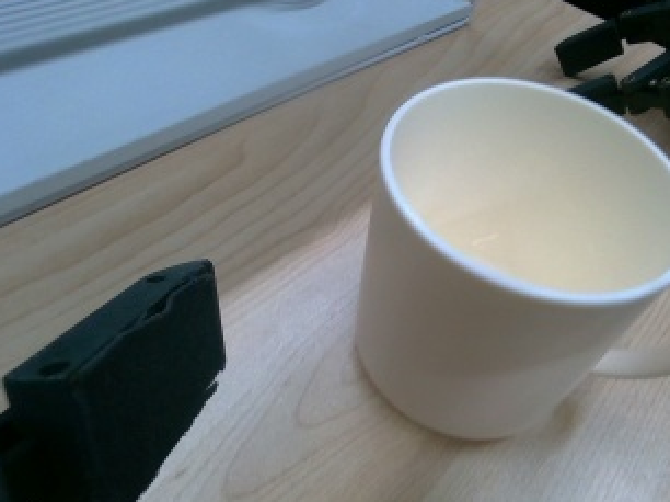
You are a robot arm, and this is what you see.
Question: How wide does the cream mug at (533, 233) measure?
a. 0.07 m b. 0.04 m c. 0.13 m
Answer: a

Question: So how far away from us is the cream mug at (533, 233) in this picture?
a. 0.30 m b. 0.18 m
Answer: b

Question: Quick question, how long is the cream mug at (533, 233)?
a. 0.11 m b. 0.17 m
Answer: a

